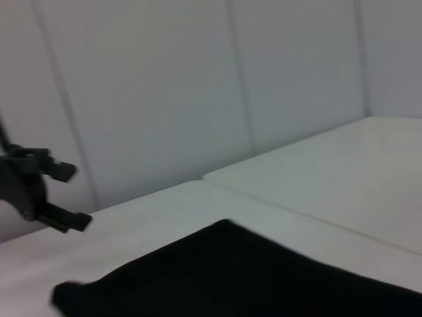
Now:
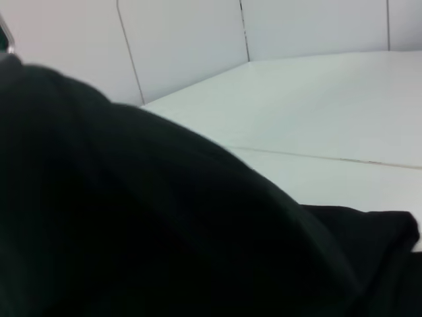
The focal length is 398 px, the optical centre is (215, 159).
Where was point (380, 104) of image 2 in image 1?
out of view
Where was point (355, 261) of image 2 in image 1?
out of view
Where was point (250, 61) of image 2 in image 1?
[367, 117]
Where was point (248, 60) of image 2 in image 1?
[366, 115]
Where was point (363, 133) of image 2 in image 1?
out of view
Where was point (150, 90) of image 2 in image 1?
[262, 141]
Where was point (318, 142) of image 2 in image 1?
out of view
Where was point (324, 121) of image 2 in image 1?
out of view
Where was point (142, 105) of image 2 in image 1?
[253, 156]
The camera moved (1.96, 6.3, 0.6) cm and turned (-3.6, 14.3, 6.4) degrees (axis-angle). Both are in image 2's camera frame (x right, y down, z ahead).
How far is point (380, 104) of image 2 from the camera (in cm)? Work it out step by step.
Same point in image 1: out of view, so can't triangulate
Depth: about 60.1 cm
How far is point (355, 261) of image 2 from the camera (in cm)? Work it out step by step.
Same point in image 1: out of view, so can't triangulate
Depth: about 26.8 cm
